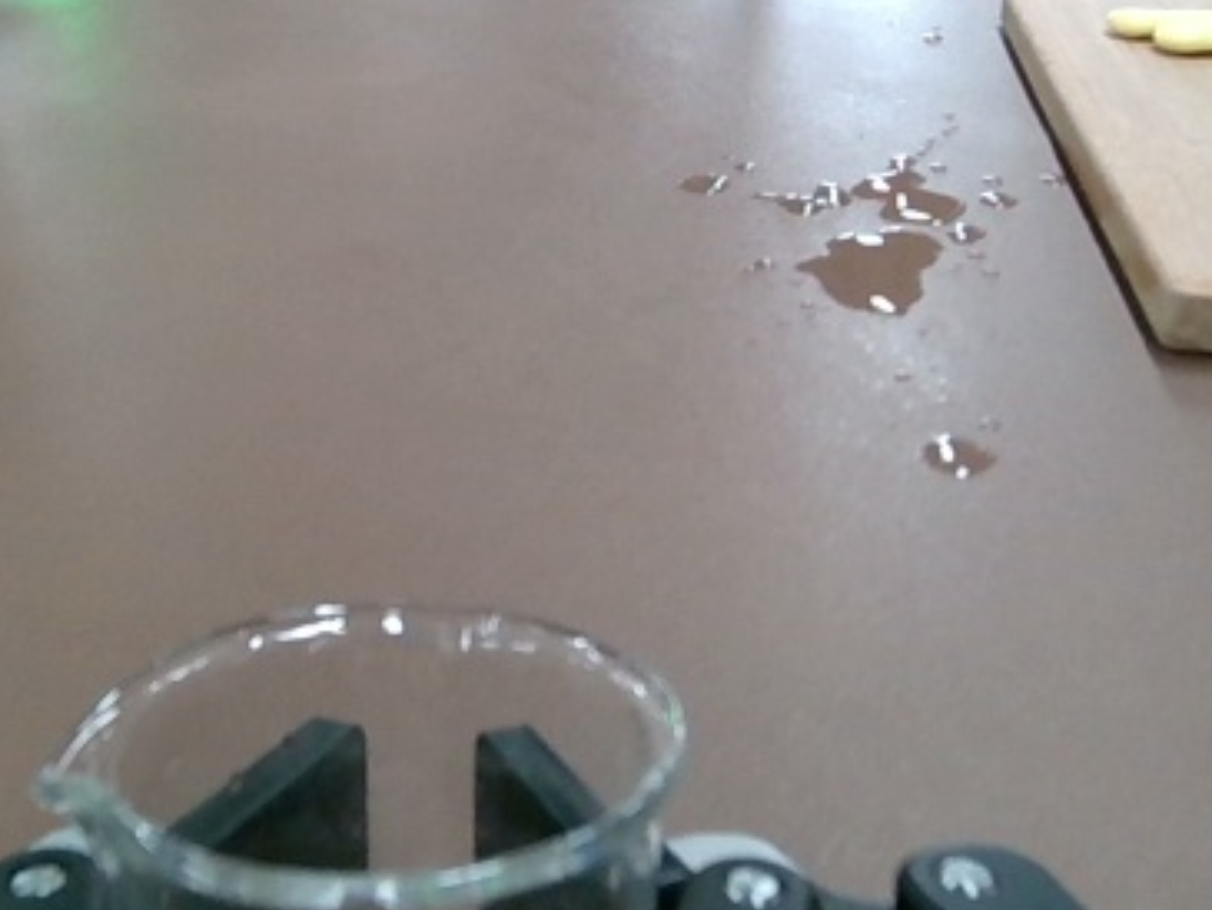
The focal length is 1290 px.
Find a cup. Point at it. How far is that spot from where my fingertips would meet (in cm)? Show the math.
Where the fingertips would meet: at (431, 773), depth ~ 16.4 cm
Cup: at (370, 828), depth ~ 14.7 cm
Ahead = object depth - fingertip depth = 14.7 - 16.4 = -1.7 cm
Right of the fingertips ~ -0.6 cm
Down from the fingertips ~ 0.0 cm
Distance = sqrt(ahead**2 + right**2 + down**2) = sqrt((-1.7)**2 + (-0.6)**2 + 0.0**2) = 1.8 cm
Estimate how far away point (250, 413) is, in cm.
31.9
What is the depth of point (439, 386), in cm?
32.8
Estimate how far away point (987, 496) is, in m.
0.281
